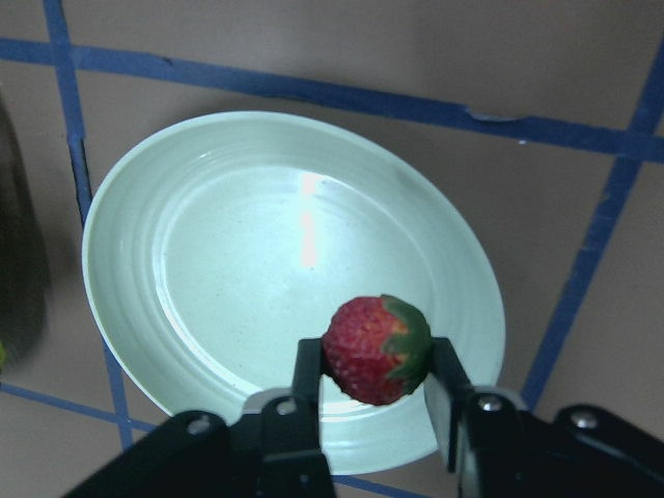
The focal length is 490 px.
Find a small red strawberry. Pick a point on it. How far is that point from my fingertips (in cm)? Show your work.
Where the fingertips would meet: at (375, 365), depth ≈ 15.9 cm
Small red strawberry: at (377, 339), depth ≈ 13.6 cm
Ahead = object depth - fingertip depth = 13.6 - 15.9 = -2.3 cm
Right of the fingertips ≈ -0.1 cm
Down from the fingertips ≈ -1.3 cm
Distance = √(ahead² + right² + down²) = √((-2.3)² + (-0.1)² + (-1.3)²) = 2.6 cm
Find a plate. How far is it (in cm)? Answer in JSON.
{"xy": [239, 225], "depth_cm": 22.8}
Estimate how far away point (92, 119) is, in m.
0.223
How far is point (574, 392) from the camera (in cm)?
24.2
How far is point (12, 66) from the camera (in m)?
0.219
